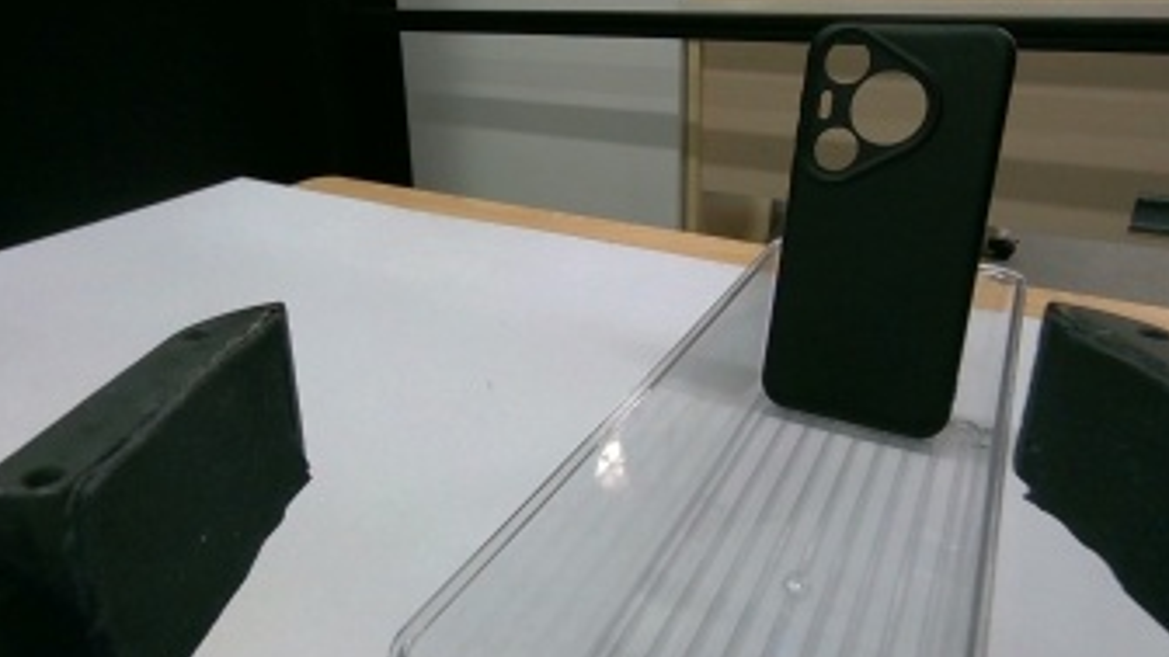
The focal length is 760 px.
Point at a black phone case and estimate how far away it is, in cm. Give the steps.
Location: (892, 182)
Endpoints: (850, 422), (917, 24)
Size in pixels = sqrt((917 - 850)**2 + (422 - 24)**2) = 404 px
Actual size ~ 16.3 cm
Depth = focal length * actual size / size in pixels = 760 * 16.3 / 404 = 30.7 cm
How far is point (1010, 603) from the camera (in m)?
0.238
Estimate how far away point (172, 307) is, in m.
0.464
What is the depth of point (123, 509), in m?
0.062
